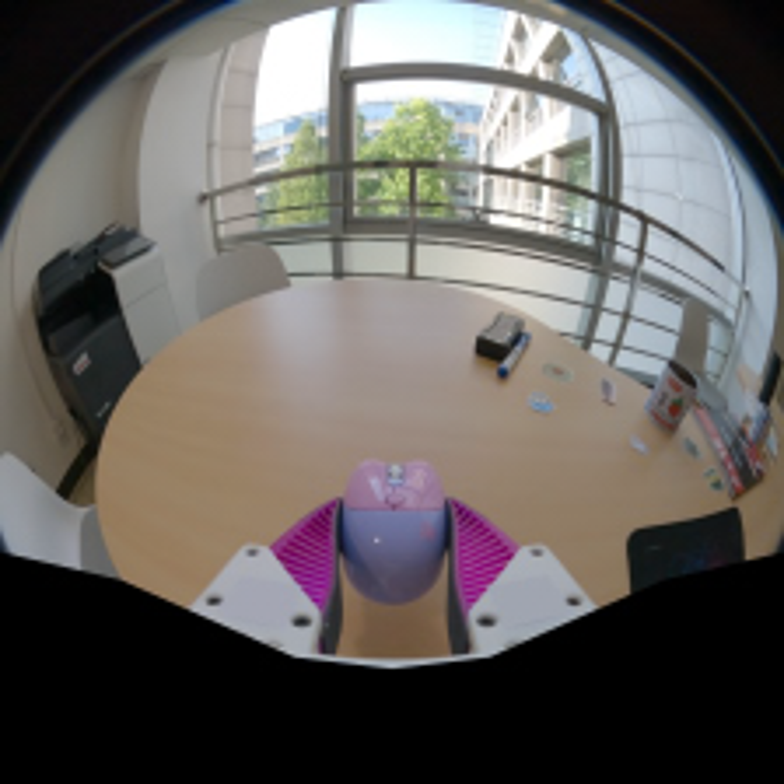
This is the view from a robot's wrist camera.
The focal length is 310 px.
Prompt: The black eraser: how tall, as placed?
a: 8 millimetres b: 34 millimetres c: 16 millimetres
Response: b

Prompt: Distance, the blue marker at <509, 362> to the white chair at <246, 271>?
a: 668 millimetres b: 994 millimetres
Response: b

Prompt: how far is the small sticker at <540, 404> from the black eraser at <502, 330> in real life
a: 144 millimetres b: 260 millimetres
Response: a

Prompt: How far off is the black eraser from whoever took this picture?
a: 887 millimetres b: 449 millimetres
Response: b

